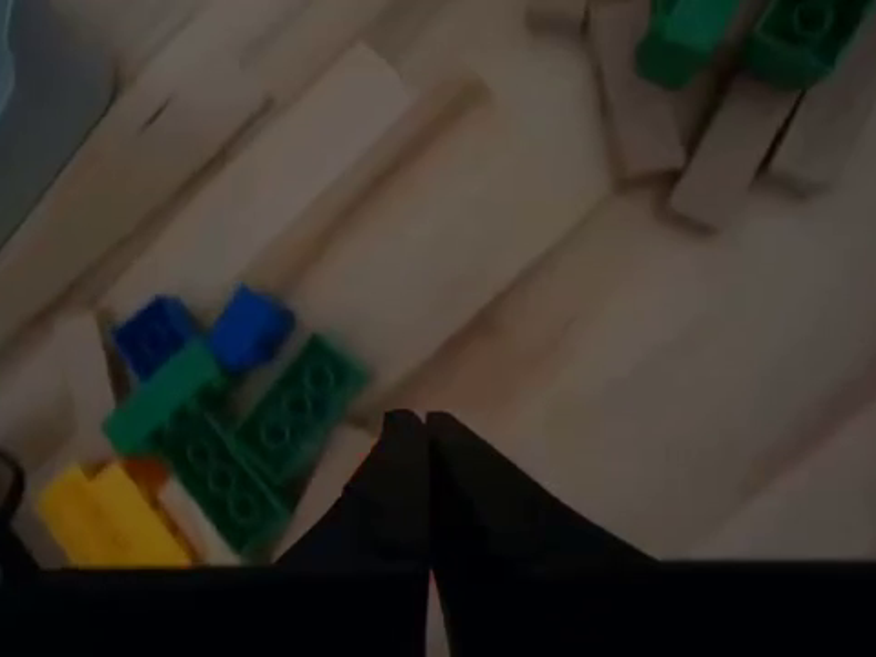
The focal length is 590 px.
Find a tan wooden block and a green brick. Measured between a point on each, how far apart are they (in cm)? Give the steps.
Tan wooden block: pixel (709, 198), depth: about 24.5 cm
Green brick: pixel (283, 431), depth: about 26.9 cm
Gap across the image: about 20.8 cm
Depth gap = 26.9 - 24.5 = 2.4 cm
Straight-line distance = sqrt(gap across the image^2 + depth gap^2) = sqrt(20.8^2 + 2.4^2) = 20.9 cm
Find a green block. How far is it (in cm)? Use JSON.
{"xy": [190, 382], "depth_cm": 26.6}
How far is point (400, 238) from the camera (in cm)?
28.1
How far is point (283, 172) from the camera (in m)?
0.290
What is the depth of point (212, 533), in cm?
27.1
